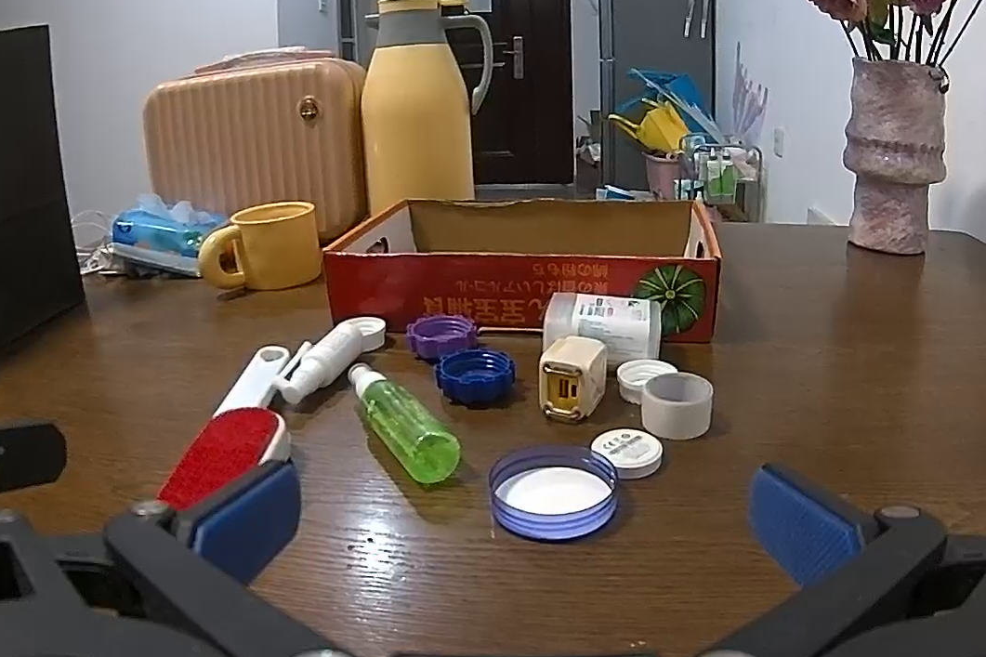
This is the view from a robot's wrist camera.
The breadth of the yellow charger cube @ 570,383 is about 1.7 inches.
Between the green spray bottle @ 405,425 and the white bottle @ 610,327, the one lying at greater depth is the white bottle.
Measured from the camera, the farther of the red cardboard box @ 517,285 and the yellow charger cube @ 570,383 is the red cardboard box.
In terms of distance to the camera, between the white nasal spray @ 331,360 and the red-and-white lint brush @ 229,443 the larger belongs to the white nasal spray.
